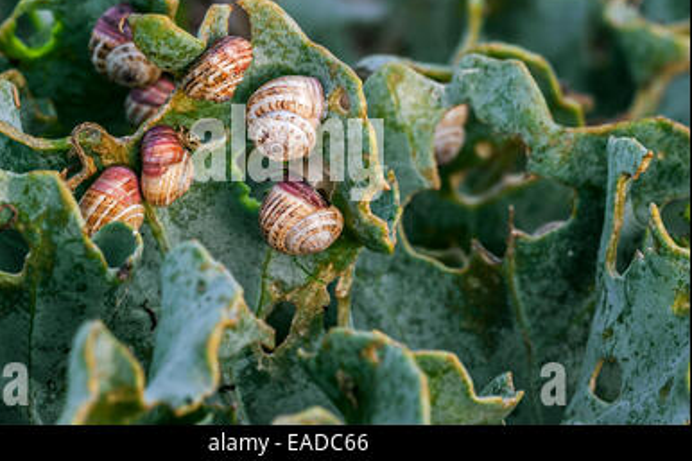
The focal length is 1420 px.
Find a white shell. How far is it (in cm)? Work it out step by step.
Position in the image: (285, 117)
Endpoints: (268, 156), (303, 76)
Size in pixels = √((303 - 268)² + (156 - 76)²) = 87 px
Physical size ≈ 1.7 cm
Distance = focal length × physical size / size in pixels = 1420 × 1.7 / 87 = 27.7 cm
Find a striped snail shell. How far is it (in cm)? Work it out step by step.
Position in the image: (121, 51)
Endpoints: (103, 15), (138, 86)
Size in pixels = √((138 - 103)² + (86 - 15)²) = 79 px
Physical size ≈ 1.6 cm
Distance = focal length × physical size / size in pixels = 1420 × 1.6 / 79 = 28.8 cm
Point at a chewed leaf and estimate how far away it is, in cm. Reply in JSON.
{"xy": [6, 295], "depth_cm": 27.0}
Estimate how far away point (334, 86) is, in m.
0.271
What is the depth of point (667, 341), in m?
0.265
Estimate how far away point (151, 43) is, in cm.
27.0
